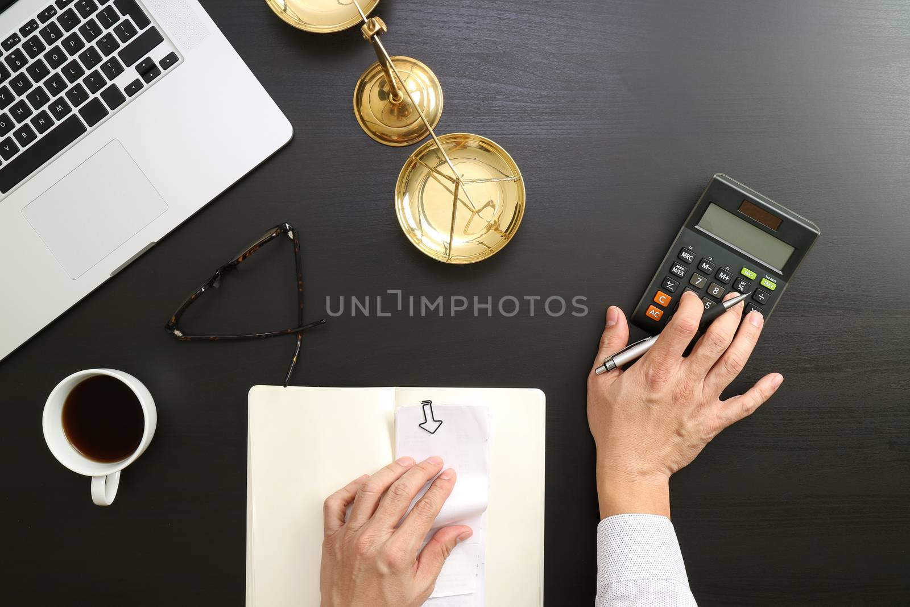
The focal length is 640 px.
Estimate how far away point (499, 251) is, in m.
0.546
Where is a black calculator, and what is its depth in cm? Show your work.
Position in the image: (728, 253)
Edge pixels: (632, 318), (797, 215)
Size in the image = √((797 - 632)² + (318 - 215)²) = 195 px
Actual size ≈ 16.5 cm
Distance = focal length · actual size / size in the image = 640 · 16.5 / 195 = 54.2 cm
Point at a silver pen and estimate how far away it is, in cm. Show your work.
Position in the image: (650, 341)
Edge pixels: (594, 371), (751, 293)
Size in the image = √((751 - 594)² + (371 - 293)²) = 175 px
Actual size ≈ 14.8 cm
Distance = focal length · actual size / size in the image = 640 · 14.8 / 175 = 54.1 cm
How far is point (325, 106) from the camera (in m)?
0.551
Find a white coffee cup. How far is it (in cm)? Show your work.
Position in the image: (78, 459)
Edge pixels: (91, 368), (98, 505)
Size in the image = √((98 - 91)² + (505 - 368)²) = 137 px
Actual size ≈ 11.2 cm
Distance = focal length · actual size / size in the image = 640 · 11.2 / 137 = 52.3 cm
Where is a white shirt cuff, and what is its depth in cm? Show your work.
Position in the image: (638, 550)
Edge pixels: (597, 543), (682, 556)
Size in the image = √((682 - 597)² + (556 - 543)²) = 86 px
Actual size ≈ 6.9 cm
Distance = focal length · actual size / size in the image = 640 · 6.9 / 86 = 51.3 cm
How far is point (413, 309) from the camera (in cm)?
55.7
